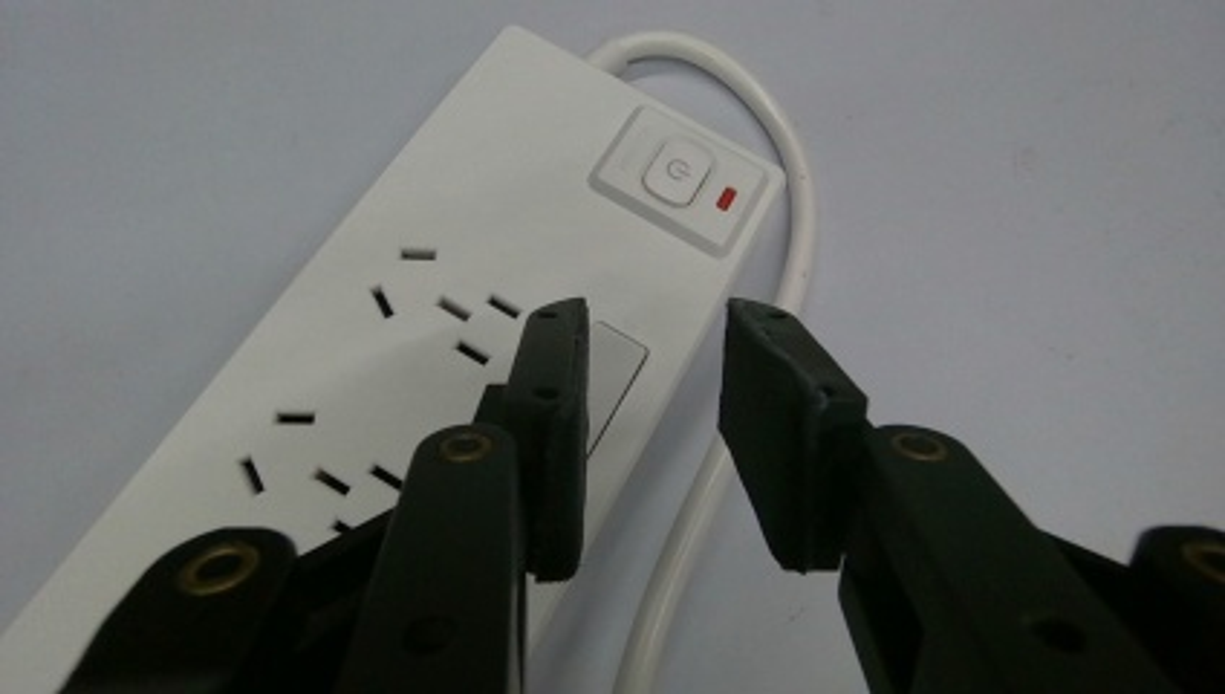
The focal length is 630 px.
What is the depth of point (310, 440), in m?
0.13
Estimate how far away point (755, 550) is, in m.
0.15
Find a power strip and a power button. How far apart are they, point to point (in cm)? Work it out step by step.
Power strip: pixel (559, 192), depth ≈ 15.2 cm
Power button: pixel (677, 169), depth ≈ 15.5 cm
Offset across the image ≈ 3.0 cm
Depth offset = 15.5 − 15.2 = 0.3 cm
Straight-line distance = √(offset across the image² + depth offset²) = √(3.0² + 0.3²) = 3.0 cm
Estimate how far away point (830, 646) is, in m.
0.15
